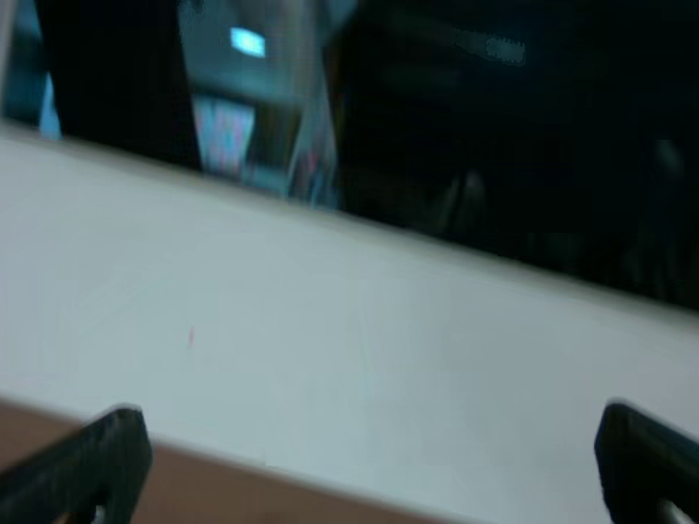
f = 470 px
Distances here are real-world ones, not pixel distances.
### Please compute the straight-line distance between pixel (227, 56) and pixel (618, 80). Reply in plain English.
As the crow flies, pixel (227, 56) to pixel (618, 80) is 51.9 centimeters.

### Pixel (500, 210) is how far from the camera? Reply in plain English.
The image puts pixel (500, 210) at a depth of 63.8 centimeters.

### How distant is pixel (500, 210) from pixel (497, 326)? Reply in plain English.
The vector from pixel (497, 326) to pixel (500, 210) has a length of 15.9 centimeters.

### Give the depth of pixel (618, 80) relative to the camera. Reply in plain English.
Pixel (618, 80) is at a depth of 61.7 centimeters.

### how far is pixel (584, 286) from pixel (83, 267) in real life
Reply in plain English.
The straight-line distance between pixel (83, 267) and pixel (584, 286) is 68.3 centimeters.

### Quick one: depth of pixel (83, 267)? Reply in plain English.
Measured from the camera, pixel (83, 267) is 65.2 centimeters away.

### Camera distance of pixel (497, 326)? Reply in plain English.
Pixel (497, 326) sits 64.1 centimeters from the camera.

